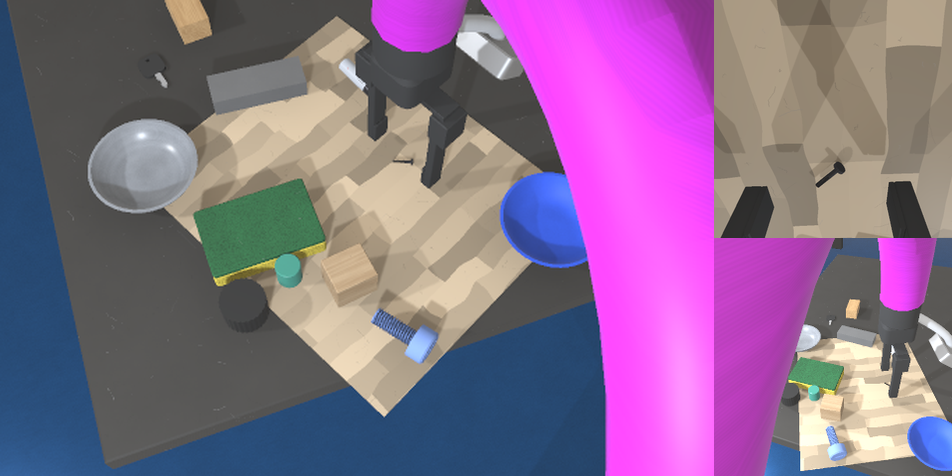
the bolt @ (837, 169) forward separation from fingertips along the gripper's axis (m) = 0.009
sideways move to the bolt @ (837, 169) (m; use signs: + is right) = 0.005
